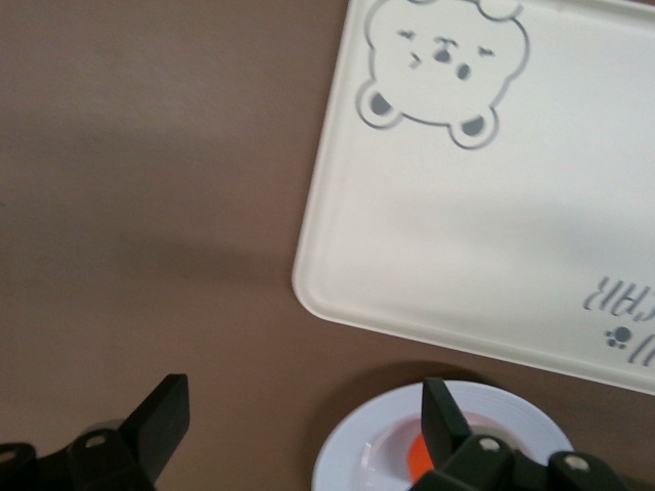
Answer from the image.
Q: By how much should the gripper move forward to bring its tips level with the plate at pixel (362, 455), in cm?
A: 16.6 centimetres
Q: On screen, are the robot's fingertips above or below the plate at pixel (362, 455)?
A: Above
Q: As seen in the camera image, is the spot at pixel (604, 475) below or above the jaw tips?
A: Below
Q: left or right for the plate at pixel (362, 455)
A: Right
